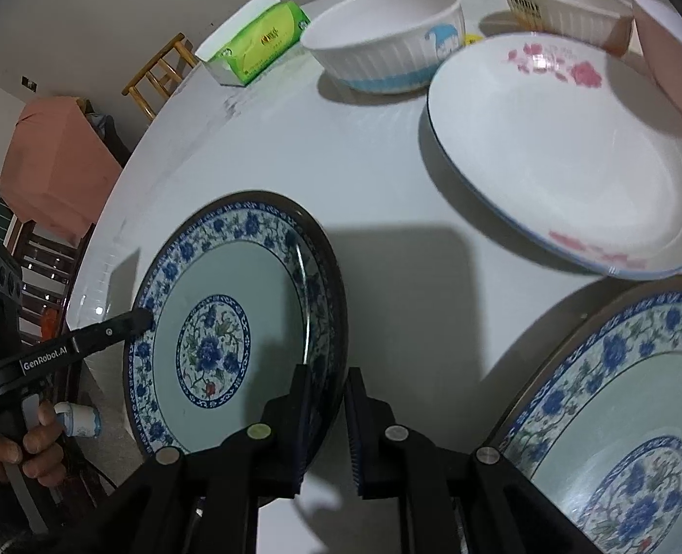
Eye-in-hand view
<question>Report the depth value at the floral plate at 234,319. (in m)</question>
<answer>Approximately 0.168 meters.</answer>
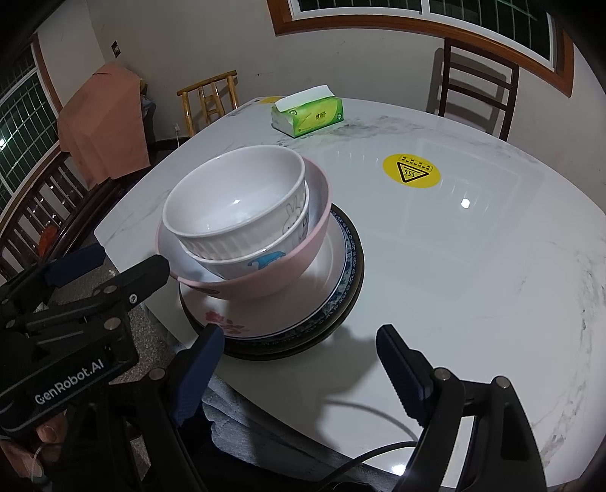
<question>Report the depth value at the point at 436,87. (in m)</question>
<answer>Approximately 0.709 meters.</answer>
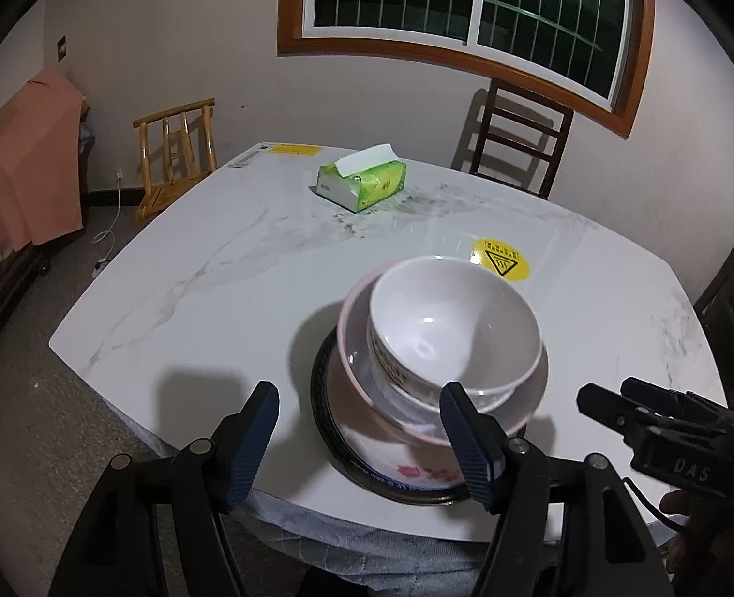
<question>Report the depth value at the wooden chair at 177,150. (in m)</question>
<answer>Approximately 1.114 meters.</answer>
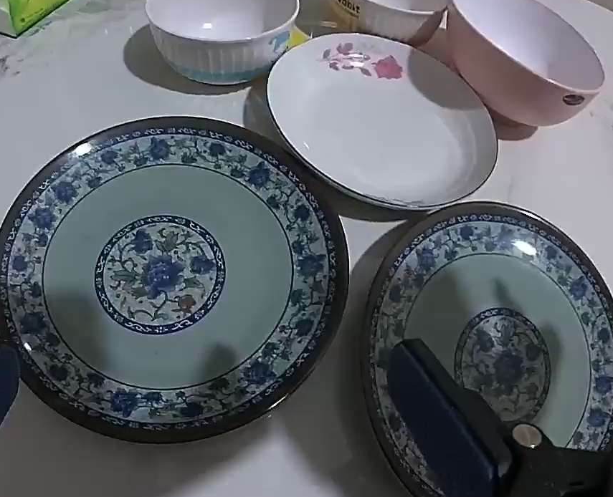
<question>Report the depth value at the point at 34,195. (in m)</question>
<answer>Approximately 0.227 meters.</answer>
